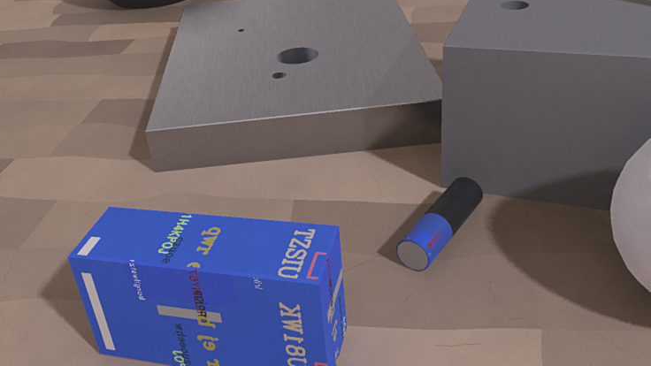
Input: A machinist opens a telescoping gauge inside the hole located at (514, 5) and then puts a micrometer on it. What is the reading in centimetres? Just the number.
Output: 1.2
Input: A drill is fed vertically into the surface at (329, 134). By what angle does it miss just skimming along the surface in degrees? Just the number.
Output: 0
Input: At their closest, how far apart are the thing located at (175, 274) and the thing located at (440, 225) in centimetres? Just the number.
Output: 3.9
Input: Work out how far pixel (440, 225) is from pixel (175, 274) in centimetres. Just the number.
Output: 10.9
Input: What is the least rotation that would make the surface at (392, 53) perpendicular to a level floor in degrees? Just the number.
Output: 90
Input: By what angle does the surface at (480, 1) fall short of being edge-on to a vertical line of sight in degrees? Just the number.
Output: 90
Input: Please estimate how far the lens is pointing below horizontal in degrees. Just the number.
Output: 33
